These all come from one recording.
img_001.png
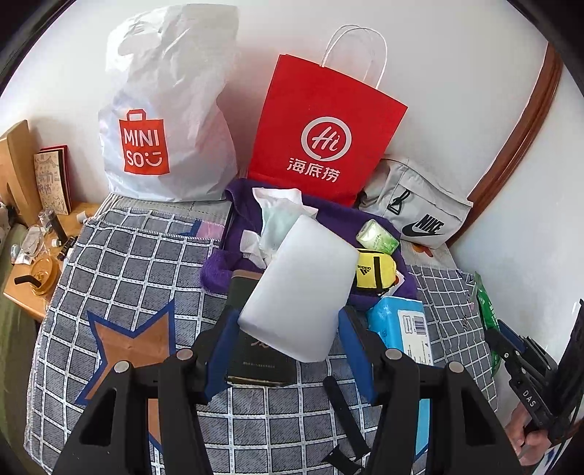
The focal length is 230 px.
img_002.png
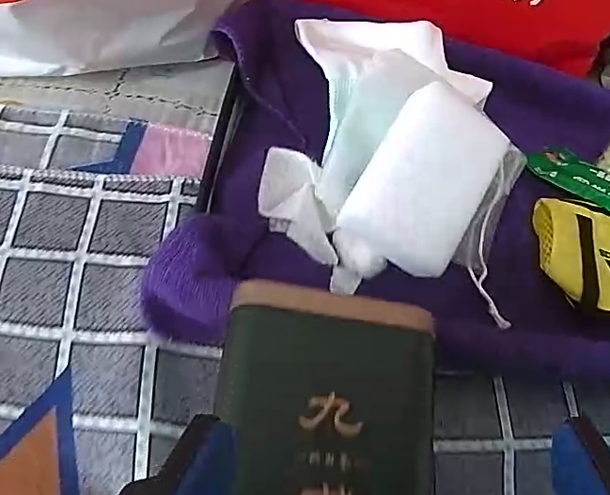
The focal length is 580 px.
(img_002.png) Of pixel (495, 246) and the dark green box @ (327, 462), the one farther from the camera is pixel (495, 246).
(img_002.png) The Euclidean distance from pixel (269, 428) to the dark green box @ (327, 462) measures 2.2cm.
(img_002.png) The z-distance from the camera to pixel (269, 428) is 18.6cm.
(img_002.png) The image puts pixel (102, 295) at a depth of 26.2cm.
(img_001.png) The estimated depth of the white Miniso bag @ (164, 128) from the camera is 21.7cm.
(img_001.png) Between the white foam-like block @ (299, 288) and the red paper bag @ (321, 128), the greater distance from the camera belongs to the red paper bag.
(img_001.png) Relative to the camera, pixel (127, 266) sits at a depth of 26.2cm.
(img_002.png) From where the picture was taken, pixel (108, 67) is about 31.0cm away.
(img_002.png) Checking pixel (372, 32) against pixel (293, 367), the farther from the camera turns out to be pixel (372, 32).
